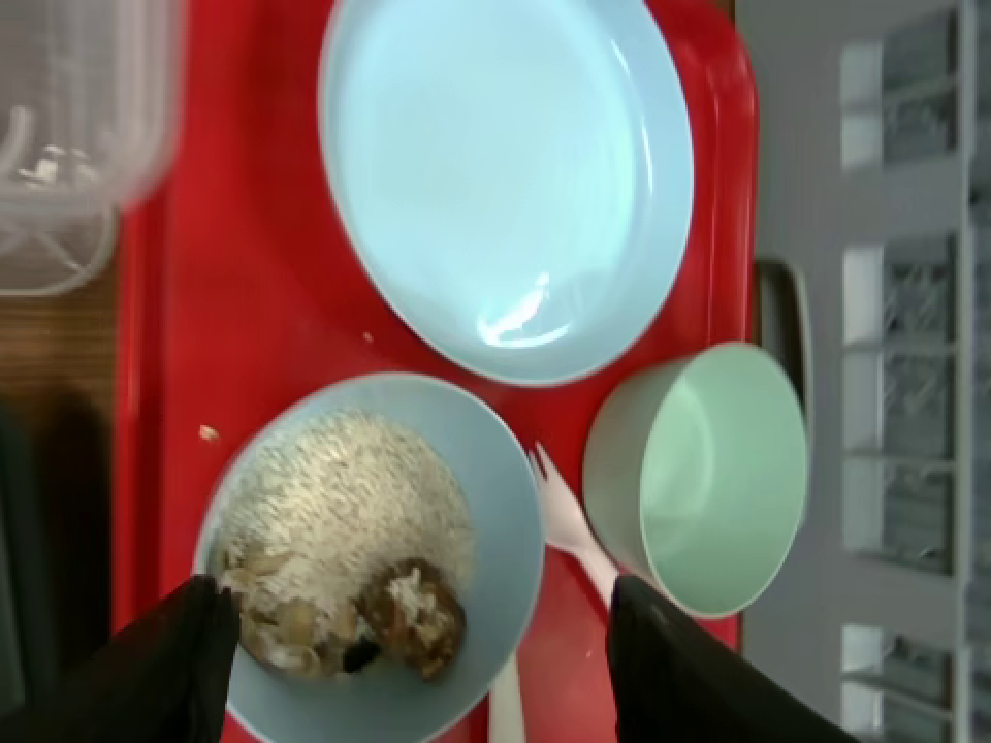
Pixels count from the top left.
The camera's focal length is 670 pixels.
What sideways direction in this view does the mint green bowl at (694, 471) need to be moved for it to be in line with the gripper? Left
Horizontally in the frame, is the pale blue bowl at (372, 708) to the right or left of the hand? Left
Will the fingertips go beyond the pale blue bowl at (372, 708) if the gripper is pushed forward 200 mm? Yes
